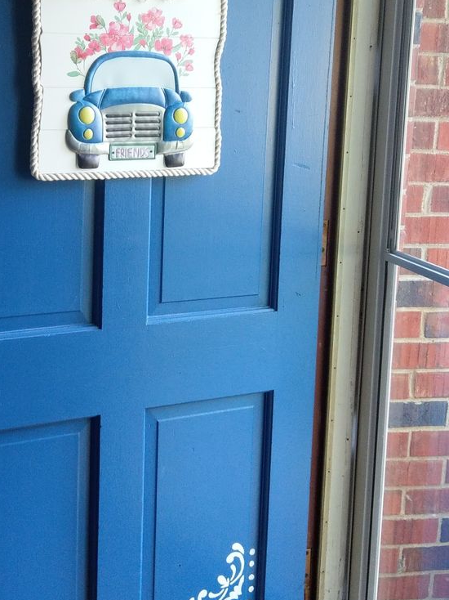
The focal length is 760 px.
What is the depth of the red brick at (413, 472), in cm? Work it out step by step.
Edges: (385, 472), (448, 472)
Actual size ~ 14.1 cm
Size in pixels = 448 - 385 = 63 px
Distance from the camera = focal length * actual size / size in pixels = 760 * 14.1 / 63 = 170.1 cm
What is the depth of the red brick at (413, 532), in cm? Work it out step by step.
Edges: (381, 532), (446, 532)
Actual size ~ 14.6 cm
Size in pixels = 446 - 381 = 65 px
Distance from the camera = focal length * actual size / size in pixels = 760 * 14.6 / 65 = 170.7 cm
